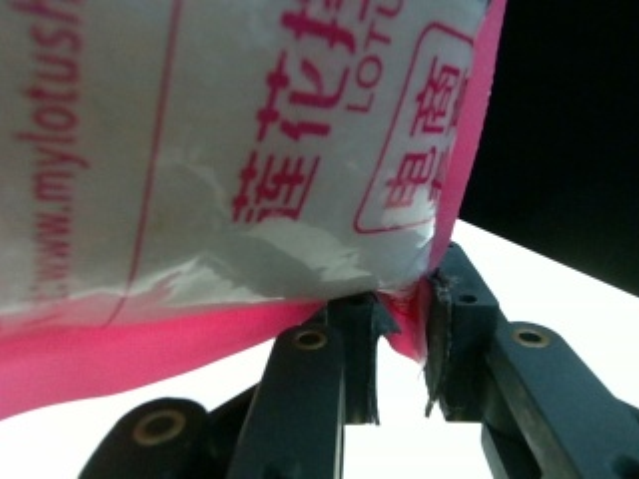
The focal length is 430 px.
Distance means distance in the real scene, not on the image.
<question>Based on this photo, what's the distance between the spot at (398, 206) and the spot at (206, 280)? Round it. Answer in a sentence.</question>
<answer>From the spot at (398, 206) to the spot at (206, 280) it is 3 cm.</answer>
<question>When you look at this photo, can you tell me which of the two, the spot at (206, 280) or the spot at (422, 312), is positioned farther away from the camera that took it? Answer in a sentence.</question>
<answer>Of the spot at (206, 280) and the spot at (422, 312), the one farther from the camera is the spot at (422, 312).</answer>
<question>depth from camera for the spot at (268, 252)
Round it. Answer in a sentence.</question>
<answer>The range from the camera to the spot at (268, 252) is 7 cm.</answer>
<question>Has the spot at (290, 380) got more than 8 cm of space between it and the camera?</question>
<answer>no</answer>
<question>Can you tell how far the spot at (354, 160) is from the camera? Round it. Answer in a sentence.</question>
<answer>As far as I can tell, the spot at (354, 160) is 6 cm from the camera.</answer>
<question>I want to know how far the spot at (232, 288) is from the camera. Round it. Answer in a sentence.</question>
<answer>The depth of the spot at (232, 288) is 7 cm.</answer>
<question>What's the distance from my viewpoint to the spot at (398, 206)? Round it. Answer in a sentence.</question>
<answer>The spot at (398, 206) lies at roughly 7 cm from the camera.</answer>
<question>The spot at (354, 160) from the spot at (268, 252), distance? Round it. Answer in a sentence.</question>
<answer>A straight line from the spot at (354, 160) to the spot at (268, 252) would be 2 cm long.</answer>
